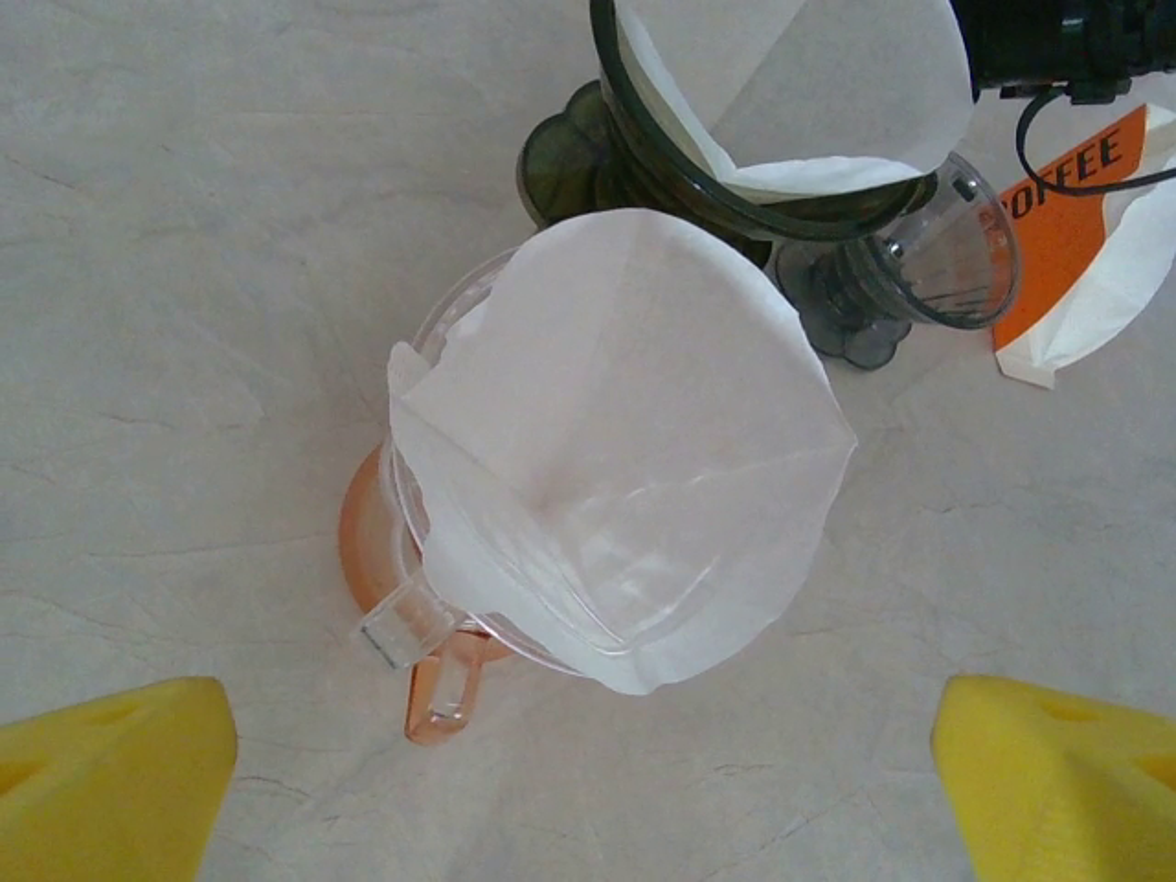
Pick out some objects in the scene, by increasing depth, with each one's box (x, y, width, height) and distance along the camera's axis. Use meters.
dark green glass dripper: [518, 0, 415, 265]; 0.186 m
white paper coffee filter: [391, 209, 463, 484]; 0.197 m
clear plastic coffee dripper: [774, 154, 246, 215]; 0.395 m
orange white coffee bag: [994, 105, 182, 283]; 0.415 m

